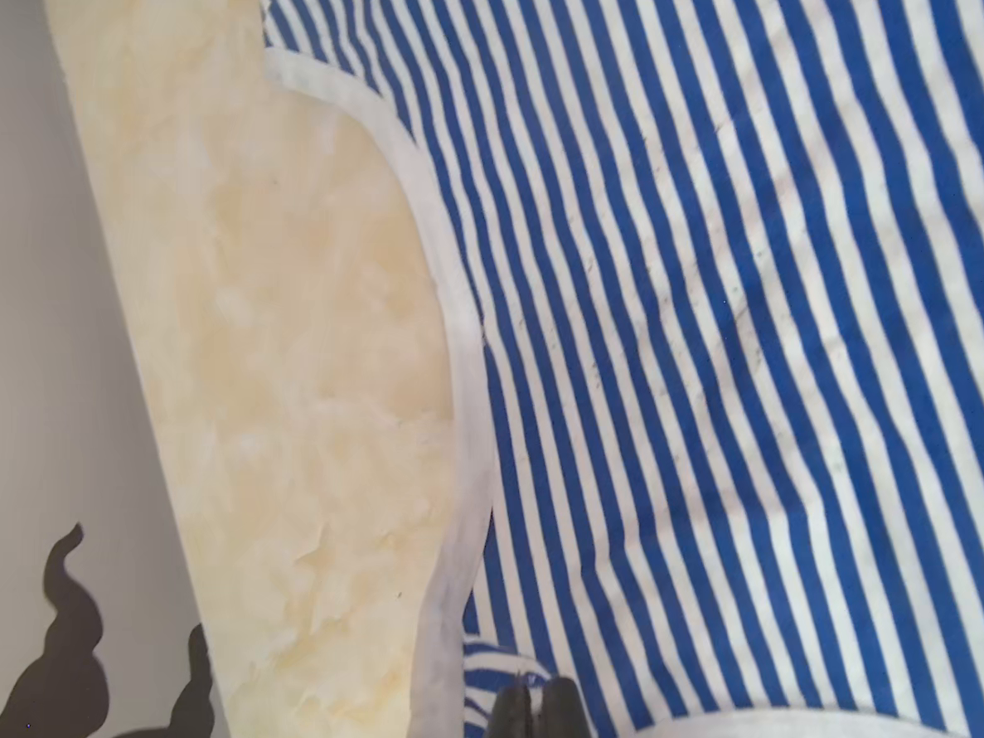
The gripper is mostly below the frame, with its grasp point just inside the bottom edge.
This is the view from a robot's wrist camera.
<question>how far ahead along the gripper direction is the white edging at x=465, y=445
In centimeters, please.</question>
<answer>11.0</answer>
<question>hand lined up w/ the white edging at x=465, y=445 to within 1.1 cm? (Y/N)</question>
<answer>N</answer>
